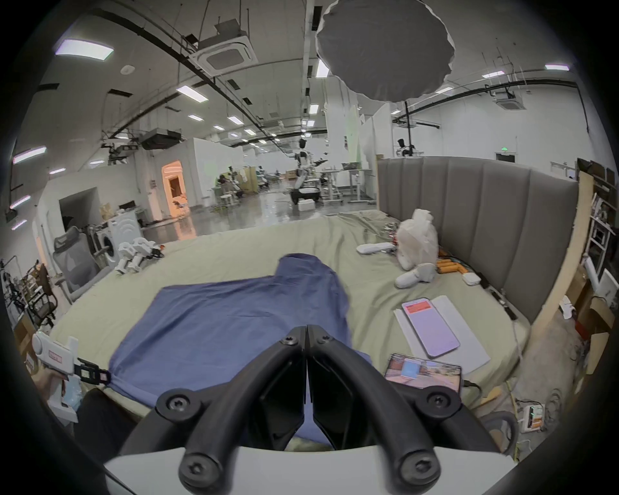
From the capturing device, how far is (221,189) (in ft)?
20.480

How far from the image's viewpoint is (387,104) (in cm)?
200.5

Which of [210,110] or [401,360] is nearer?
[401,360]

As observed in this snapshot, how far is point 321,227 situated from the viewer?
1002mm

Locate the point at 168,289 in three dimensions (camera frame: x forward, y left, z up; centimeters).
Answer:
(56.1, 54.5, -16.2)

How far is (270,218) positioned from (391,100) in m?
2.998

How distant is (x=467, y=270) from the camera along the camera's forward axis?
44.7 cm

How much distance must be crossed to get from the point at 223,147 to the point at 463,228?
920.9 centimetres

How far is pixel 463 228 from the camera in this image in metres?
0.476

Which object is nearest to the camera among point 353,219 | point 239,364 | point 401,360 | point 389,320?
point 401,360

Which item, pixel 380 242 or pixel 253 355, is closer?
pixel 253 355

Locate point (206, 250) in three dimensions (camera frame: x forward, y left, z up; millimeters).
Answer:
(906, 565, -12)

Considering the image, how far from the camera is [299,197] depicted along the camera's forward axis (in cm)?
413.7

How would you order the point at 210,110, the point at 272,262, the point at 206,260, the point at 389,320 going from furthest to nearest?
the point at 210,110, the point at 206,260, the point at 272,262, the point at 389,320

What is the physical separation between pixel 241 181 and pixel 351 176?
4811 millimetres

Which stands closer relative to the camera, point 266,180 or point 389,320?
point 389,320

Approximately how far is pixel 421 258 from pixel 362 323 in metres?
0.287

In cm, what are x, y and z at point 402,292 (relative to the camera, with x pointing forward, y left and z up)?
(44.3, -25.0, -12.0)

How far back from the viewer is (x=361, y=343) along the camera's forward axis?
326mm

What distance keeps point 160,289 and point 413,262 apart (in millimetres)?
942

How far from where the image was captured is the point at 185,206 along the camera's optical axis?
6.512m

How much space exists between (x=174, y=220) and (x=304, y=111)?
22.907 feet

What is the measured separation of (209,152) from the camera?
636.0 cm
